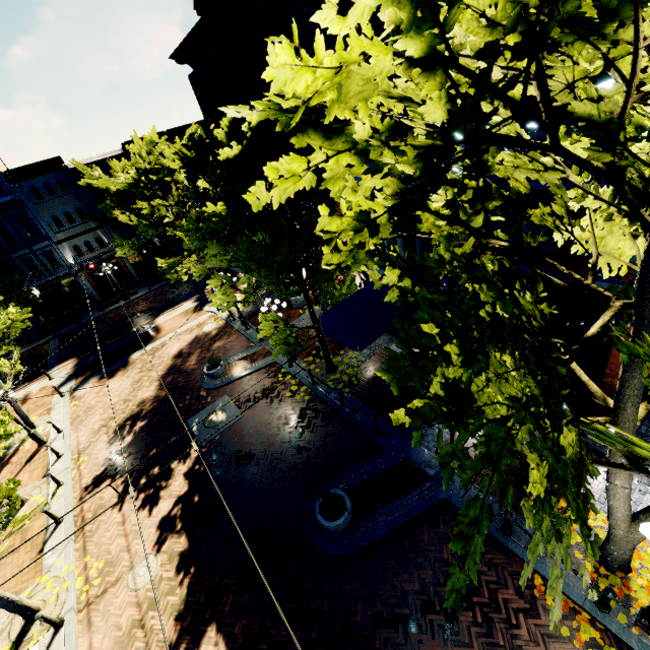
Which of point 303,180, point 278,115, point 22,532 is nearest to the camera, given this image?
point 278,115

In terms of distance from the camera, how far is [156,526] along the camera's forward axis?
435 inches

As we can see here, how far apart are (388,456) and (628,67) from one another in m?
10.6

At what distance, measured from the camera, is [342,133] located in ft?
8.70

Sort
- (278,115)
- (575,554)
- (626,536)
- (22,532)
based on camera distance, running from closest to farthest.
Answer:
(278,115), (626,536), (575,554), (22,532)

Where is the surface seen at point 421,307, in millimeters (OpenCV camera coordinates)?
(671, -123, 2248)

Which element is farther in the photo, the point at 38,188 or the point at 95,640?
the point at 38,188

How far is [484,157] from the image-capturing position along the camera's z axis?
2977mm

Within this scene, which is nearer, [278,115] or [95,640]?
[278,115]

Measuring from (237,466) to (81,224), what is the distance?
3008 cm

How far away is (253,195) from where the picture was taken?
2822 mm

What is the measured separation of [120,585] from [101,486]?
4.56m

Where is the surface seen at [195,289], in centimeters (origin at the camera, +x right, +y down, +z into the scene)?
(-1129, -306, 2834)

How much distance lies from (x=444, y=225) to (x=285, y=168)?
393 centimetres

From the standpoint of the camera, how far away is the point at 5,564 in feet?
36.9

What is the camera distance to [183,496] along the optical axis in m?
11.8

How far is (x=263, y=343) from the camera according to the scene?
60.1ft

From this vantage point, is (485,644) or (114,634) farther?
(114,634)

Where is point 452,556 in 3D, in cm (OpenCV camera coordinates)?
(324, 588, 827)

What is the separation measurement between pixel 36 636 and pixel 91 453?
690 cm

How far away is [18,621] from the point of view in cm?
955

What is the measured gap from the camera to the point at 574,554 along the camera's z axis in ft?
24.9

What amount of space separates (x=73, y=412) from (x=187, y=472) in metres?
10.0
